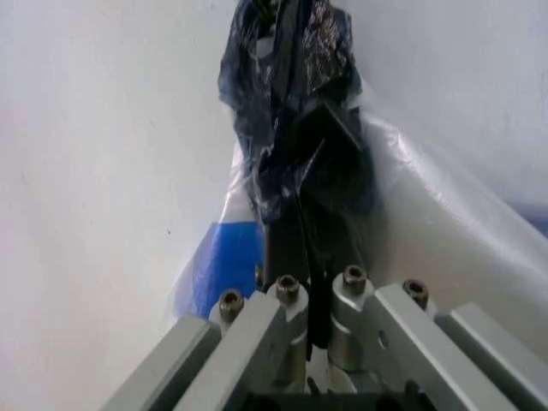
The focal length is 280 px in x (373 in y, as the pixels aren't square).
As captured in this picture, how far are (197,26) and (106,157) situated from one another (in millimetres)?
117

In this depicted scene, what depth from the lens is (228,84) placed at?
5.29 inches

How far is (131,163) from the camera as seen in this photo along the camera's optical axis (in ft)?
0.700

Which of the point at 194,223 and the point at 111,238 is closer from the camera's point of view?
the point at 194,223

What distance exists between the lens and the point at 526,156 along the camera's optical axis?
4.82 inches

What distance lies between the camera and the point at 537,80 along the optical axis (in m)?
0.115

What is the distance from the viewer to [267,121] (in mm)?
118

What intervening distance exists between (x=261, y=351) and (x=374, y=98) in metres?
0.113

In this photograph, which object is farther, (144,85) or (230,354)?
(144,85)

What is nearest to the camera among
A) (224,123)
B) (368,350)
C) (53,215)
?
(368,350)

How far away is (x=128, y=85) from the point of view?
19.6 cm

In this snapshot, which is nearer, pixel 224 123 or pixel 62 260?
pixel 224 123

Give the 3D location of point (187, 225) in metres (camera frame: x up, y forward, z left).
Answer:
(-0.009, 0.207, 0.062)

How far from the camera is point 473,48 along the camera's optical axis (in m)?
0.120

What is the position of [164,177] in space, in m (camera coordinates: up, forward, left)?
(0.017, 0.204, 0.078)

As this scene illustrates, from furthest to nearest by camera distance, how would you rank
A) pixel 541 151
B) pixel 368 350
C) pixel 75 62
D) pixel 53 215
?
pixel 53 215 > pixel 75 62 > pixel 541 151 > pixel 368 350

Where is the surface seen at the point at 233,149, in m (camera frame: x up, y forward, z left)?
(0.028, 0.177, 0.024)

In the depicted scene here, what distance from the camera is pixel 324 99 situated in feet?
0.364

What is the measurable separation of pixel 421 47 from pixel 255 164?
88 mm

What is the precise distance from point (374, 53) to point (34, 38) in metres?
0.258

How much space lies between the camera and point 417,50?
12.8 centimetres

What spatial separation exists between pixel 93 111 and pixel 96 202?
0.060m

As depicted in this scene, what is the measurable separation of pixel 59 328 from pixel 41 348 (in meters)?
0.061
